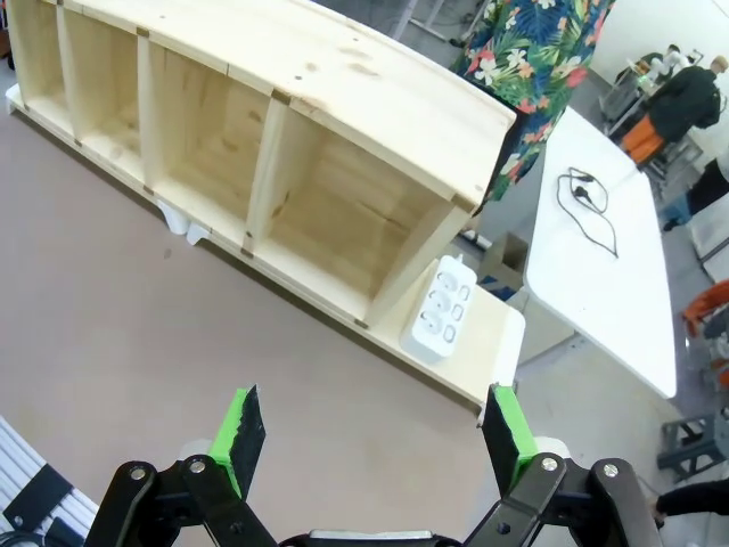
Q1. What would you say the width of the power strip is? Round it.
A1. About 7 centimeters.

Q2. i need the depth for the power strip
Round it.
A2. About 60 centimeters.

